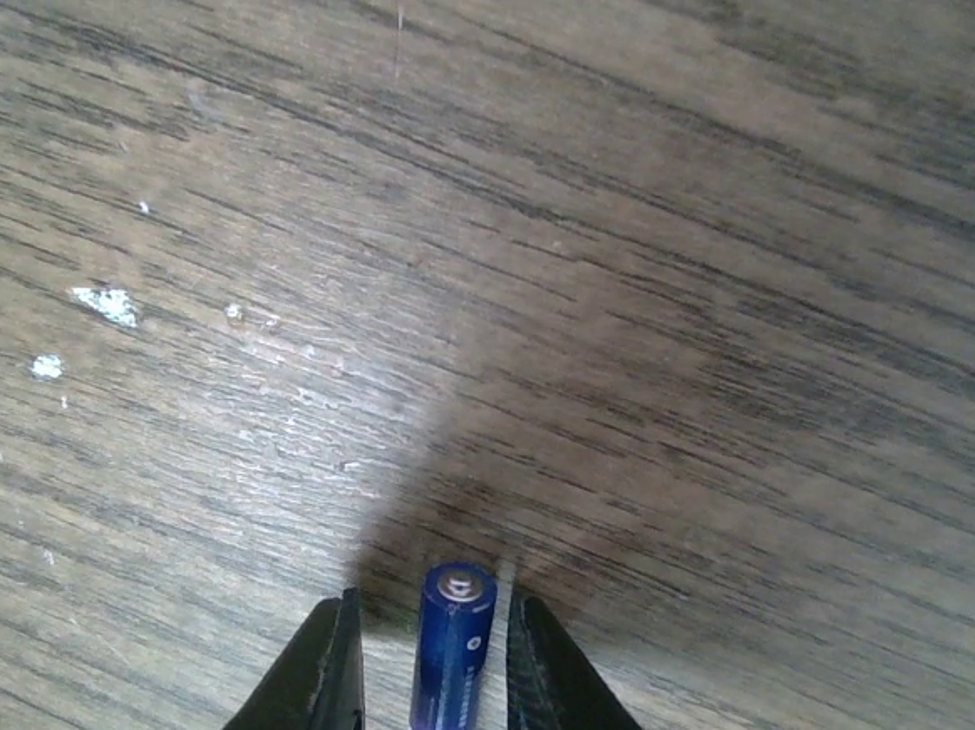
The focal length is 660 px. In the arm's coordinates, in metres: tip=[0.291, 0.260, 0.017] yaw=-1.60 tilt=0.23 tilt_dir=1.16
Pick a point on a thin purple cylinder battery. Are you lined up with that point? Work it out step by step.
Thin purple cylinder battery: at (459, 595)
Where the gripper would land: (461, 637)
Gap right in the picture ≈ 0.000 m
Gap up in the picture ≈ 0.010 m
Picture right, in the arm's axes = (cos(yaw), sin(yaw)) = (cos(-1.60), sin(-1.60)) = (-0.029, -1.000)
Picture up, in the arm's axes = (-sin(yaw), cos(yaw)) = (1.000, -0.029)
Move = gap right * picture right + gap up * picture up = 0.000 * (-0.029, -1.000) + 0.010 * (1.000, -0.029) = (0.010, 0.000) m
New position = tip + move = (0.291, 0.260) + (0.010, 0.000) = (0.301, 0.260) m
Length of the move = sqrt(0.010^2 + 0.000^2) = 0.010 m
Lined up (within 0.02 m)? 0.010 < 0.02, so yes
